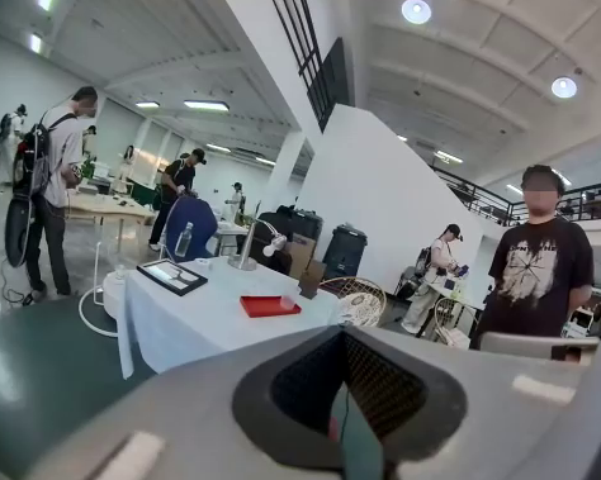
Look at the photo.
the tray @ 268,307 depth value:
65.4 centimeters
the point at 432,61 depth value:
268.7 centimeters
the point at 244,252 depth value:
96.3 centimeters
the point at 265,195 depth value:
308.2 centimeters
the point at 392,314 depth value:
269.1 centimeters
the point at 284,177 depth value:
306.2 centimeters
